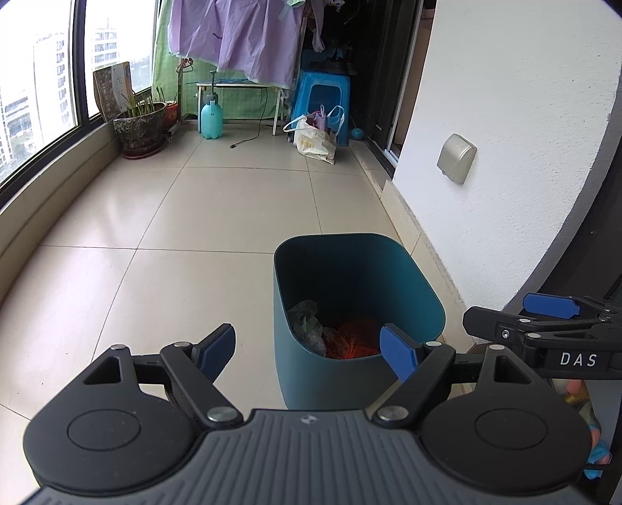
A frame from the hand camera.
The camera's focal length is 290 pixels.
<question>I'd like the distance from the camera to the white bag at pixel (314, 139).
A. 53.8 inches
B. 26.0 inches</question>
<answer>A.</answer>
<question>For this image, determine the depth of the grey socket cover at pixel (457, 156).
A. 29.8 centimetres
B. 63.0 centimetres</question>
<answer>B.</answer>
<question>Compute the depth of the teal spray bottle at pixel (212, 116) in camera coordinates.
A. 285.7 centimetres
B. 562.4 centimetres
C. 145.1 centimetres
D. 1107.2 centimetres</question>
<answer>C.</answer>
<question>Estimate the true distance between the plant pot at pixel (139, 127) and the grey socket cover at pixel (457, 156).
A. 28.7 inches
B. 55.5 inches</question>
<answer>B.</answer>
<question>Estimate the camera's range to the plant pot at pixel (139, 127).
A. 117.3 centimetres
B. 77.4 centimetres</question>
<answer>A.</answer>
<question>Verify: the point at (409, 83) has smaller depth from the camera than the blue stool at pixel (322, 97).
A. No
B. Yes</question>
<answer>B.</answer>
